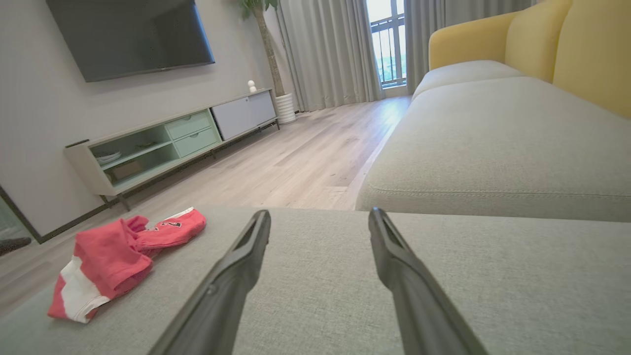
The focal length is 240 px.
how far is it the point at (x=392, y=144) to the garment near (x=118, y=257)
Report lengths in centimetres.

~61.9 centimetres

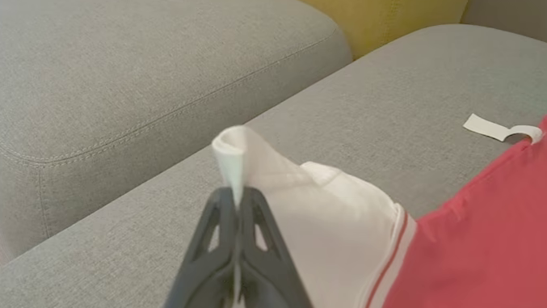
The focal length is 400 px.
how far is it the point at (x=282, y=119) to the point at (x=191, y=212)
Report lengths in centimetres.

~15.1 centimetres

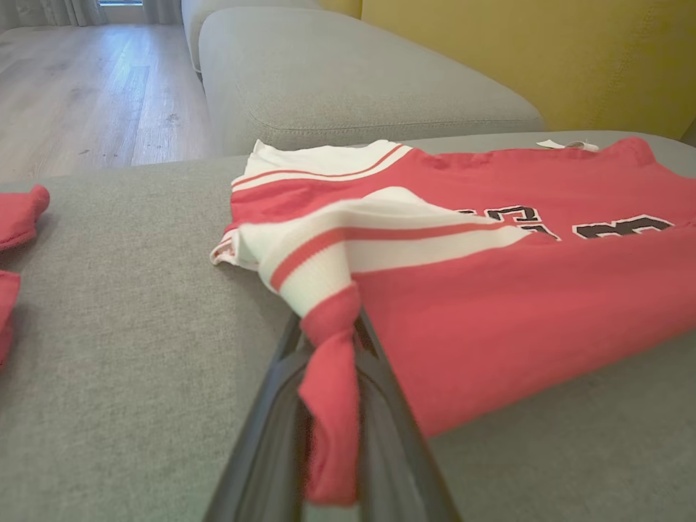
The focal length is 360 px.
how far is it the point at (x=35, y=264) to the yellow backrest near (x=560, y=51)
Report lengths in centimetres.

~84.9 centimetres

